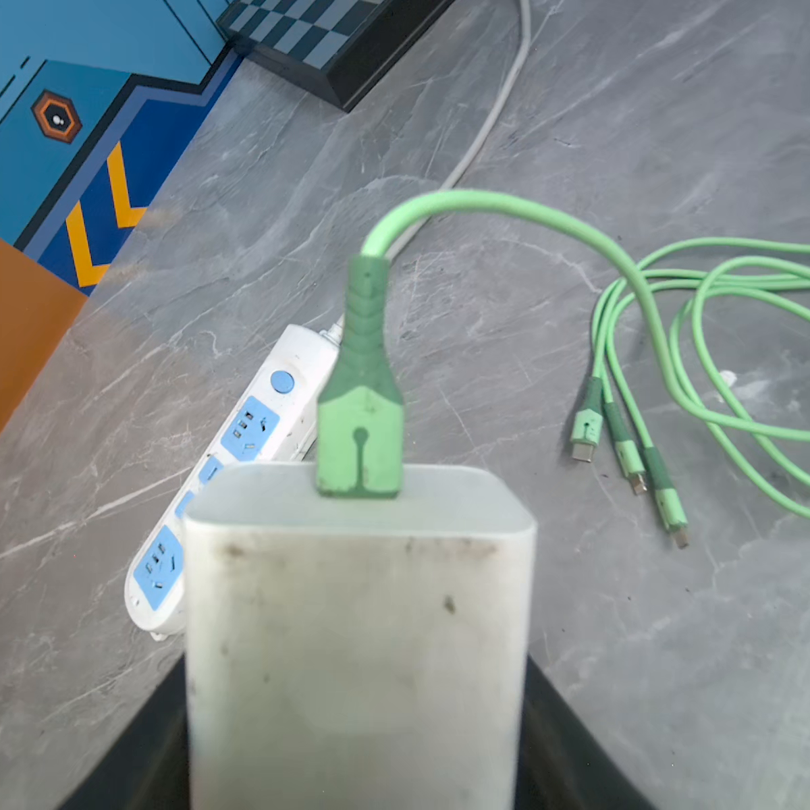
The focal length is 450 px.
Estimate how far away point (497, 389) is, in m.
0.238
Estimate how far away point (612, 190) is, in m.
0.253
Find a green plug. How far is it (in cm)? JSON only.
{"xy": [360, 437], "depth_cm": 7.6}
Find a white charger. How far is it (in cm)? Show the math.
Location: (352, 631)
Edge pixels: (185, 635), (528, 635)
Span in pixels = 528 - 185 = 343 px
True span ≈ 5.0 cm
Distance = focal length × true span / span in pixels = 450 × 5.0 / 343 = 6.6 cm
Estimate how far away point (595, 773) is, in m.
0.066
